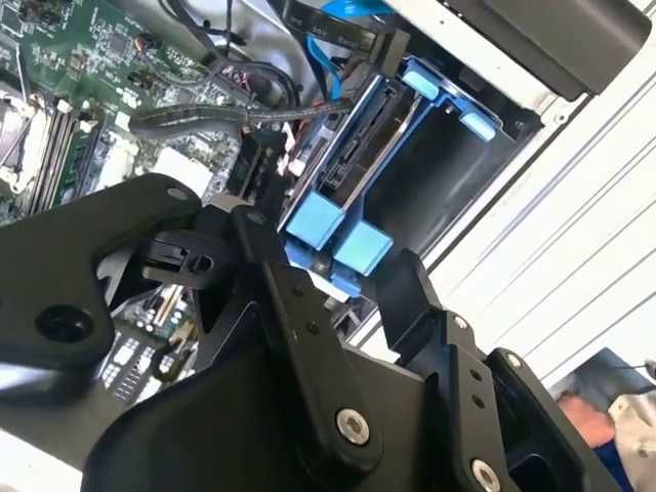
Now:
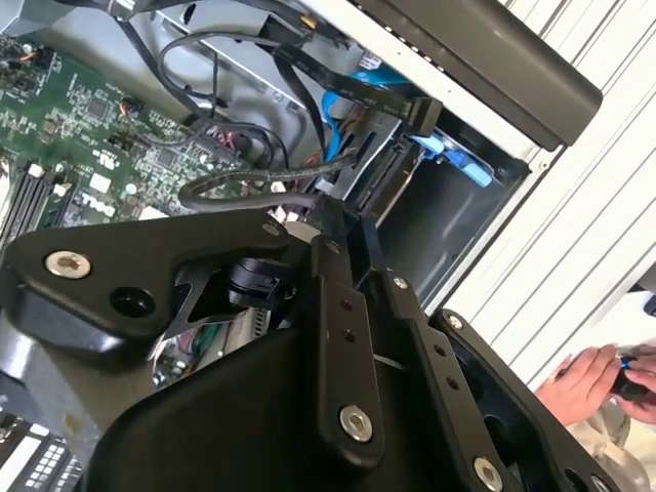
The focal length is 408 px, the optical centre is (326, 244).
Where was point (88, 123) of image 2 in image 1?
[111, 59]
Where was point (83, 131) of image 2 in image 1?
[107, 68]
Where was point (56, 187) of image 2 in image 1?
[82, 123]
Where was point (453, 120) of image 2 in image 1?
[449, 59]
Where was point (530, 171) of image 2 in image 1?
[542, 125]
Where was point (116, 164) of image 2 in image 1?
[138, 103]
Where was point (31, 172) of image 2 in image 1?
[59, 108]
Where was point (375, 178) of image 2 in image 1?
[363, 126]
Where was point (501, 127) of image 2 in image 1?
[507, 69]
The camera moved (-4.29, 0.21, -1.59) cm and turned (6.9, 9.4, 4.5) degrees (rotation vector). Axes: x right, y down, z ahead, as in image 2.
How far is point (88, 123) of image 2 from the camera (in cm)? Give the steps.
Same point in image 1: (111, 59)
Lens distortion: small
Corrected for the turn = (111, 59) rotated by (-6.9, -9.4, -4.5) degrees = (16, 120)
Disparity in x = 16 - 88 = -72 px
Pixels from centre = 16 - 326 = -310 px
Depth = (focal length × move right - pixels from centre × move ahead) / disparity = (408 × (-4.29) - (-310) × (-1.59)) / (-72) = (-1750.32 - 492.9) / (-72) = -2243.22 / (-72) = 31.2 cm
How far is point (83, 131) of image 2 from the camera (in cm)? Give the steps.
Same point in image 1: (107, 68)
Lens distortion: small
Corrected for the turn = (107, 68) rotated by (-6.9, -9.4, -4.5) degrees = (11, 129)
Disparity in x = 11 - 83 = -72 px
Pixels from centre = 11 - 326 = -315 px
Depth = (focal length × move right - pixels from centre × move ahead) / disparity = (408 × (-4.29) - (-315) × (-1.59)) / (-72) = (-1750.32 - 500.85) / (-72) = -2251.17 / (-72) = 31.3 cm
